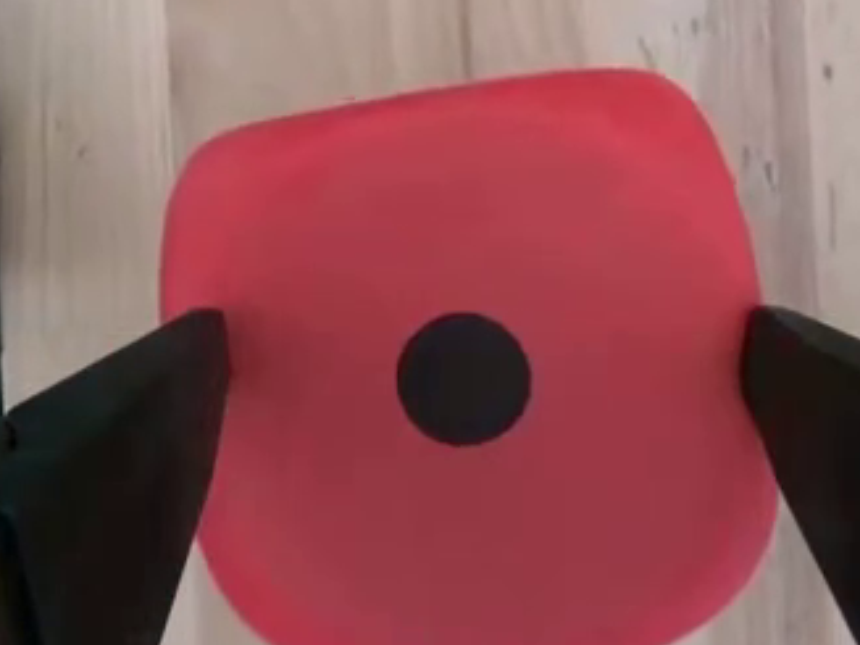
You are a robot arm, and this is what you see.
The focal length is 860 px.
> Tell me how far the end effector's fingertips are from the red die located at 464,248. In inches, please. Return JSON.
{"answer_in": 0.5}
